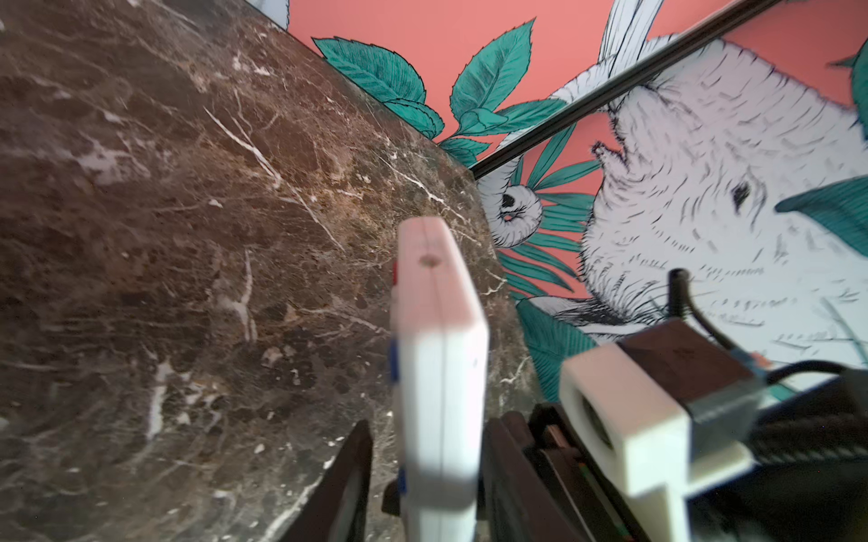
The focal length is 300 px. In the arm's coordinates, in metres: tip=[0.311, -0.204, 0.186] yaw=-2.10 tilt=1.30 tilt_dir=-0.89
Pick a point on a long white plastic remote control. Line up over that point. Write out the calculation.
Long white plastic remote control: pixel (429, 418)
Where the gripper would land: (188, 476)
Gap right in the picture ≈ -0.024 m (measured in the arm's xy plane; from this camera angle, the point appears right of the landing spot)
Gap up in the picture ≈ -0.001 m
Picture right, in the arm's axes = (cos(yaw), sin(yaw)) = (cos(-2.10), sin(-2.10)) = (-0.505, -0.863)
Picture up, in the arm's axes = (-sin(yaw), cos(yaw)) = (0.863, -0.505)
Move = gap right · picture right + gap up · picture up = -0.024 · (-0.505, -0.863) + (-0.001) · (0.863, -0.505) = (0.011, 0.021) m
New position = tip + move = (0.311, -0.204) + (0.011, 0.021) = (0.322, -0.183) m
Length of the move = √(0.011² + 0.021²) = 0.024 m
Already lined up (within 0.02 m)? 0.024 ≥ 0.02, so no
